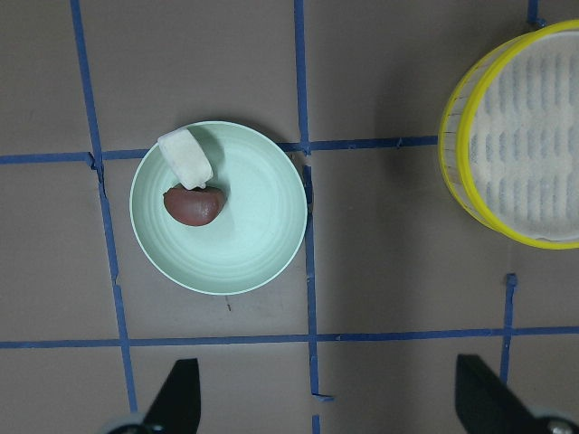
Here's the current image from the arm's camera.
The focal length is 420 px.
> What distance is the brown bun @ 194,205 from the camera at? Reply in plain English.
Looks like 45.2cm.
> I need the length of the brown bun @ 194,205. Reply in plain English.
6.2cm, roughly.
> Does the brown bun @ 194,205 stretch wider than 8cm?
no
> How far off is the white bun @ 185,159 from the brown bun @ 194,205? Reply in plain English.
About 5.0cm, straight-line.
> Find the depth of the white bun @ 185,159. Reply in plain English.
Its depth is about 43.8cm.
